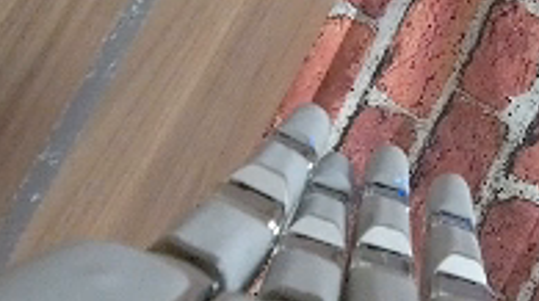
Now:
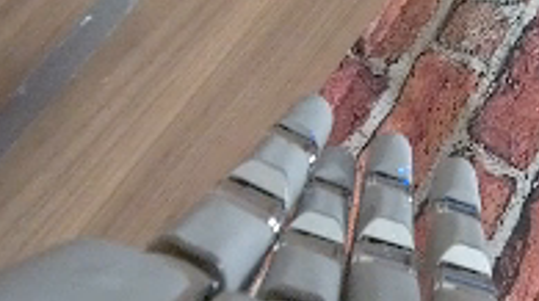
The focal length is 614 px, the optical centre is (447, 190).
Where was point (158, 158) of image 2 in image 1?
[250, 13]
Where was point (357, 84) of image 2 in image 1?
out of view
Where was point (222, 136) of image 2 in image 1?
out of view
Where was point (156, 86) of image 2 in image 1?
out of view
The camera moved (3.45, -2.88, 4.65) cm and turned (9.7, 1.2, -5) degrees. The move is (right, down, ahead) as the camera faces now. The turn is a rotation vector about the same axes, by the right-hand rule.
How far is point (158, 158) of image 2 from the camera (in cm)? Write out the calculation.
In image 1: (250, 13)
Lens distortion: small, but non-square pixels can throw off triangulation
Estimated depth ≈ 32.3 cm
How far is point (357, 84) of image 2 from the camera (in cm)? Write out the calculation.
In image 1: out of view, so can't triangulate
Estimated depth ≈ 53.0 cm
